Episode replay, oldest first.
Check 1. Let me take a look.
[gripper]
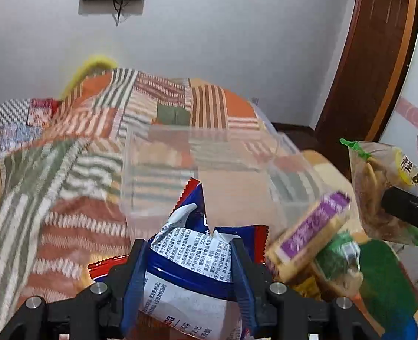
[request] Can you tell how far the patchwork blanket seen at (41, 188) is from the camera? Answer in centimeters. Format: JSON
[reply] {"result_cm": 25.7}
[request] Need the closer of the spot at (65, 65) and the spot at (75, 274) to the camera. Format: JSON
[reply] {"result": "spot at (75, 274)"}
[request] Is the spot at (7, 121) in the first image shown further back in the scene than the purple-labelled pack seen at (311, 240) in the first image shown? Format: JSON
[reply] {"result": true}
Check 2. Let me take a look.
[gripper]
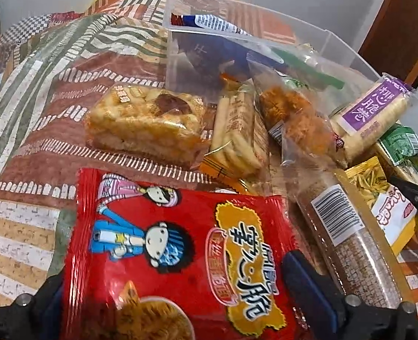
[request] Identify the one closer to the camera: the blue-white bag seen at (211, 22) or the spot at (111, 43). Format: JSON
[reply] {"result": "blue-white bag seen at (211, 22)"}
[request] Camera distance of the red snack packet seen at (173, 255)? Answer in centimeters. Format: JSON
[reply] {"result_cm": 7.9}
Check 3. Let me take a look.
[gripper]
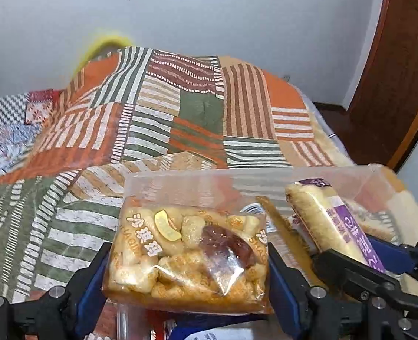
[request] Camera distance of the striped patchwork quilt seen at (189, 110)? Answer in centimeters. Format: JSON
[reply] {"result_cm": 45.8}
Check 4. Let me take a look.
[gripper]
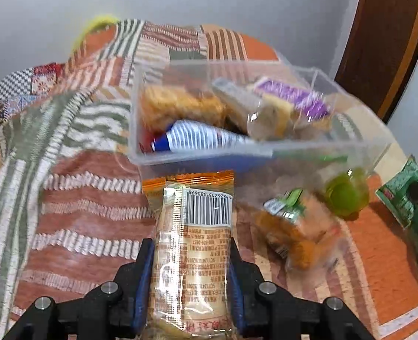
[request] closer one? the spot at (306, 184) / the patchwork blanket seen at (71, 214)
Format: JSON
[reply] {"result": "patchwork blanket seen at (71, 214)"}
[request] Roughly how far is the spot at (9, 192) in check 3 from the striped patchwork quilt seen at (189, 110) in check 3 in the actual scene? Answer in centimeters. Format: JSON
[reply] {"result_cm": 36.0}
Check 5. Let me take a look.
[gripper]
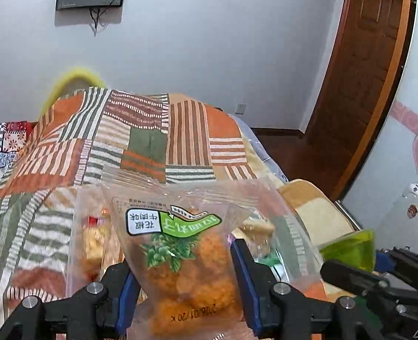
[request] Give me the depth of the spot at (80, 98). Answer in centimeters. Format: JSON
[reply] {"result_cm": 62.0}
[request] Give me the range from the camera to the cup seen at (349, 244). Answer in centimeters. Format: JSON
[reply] {"result_cm": 13.9}
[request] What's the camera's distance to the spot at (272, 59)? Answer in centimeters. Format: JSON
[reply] {"result_cm": 171.0}
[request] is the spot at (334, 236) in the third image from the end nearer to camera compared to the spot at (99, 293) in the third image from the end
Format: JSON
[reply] {"result": false}
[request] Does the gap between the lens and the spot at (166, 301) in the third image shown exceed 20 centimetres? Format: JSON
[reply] {"result": false}
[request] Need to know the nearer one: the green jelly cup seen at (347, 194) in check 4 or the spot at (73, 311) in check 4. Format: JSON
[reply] {"result": "spot at (73, 311) in check 4"}
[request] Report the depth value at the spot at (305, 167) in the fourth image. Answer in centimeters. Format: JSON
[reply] {"result_cm": 18.9}
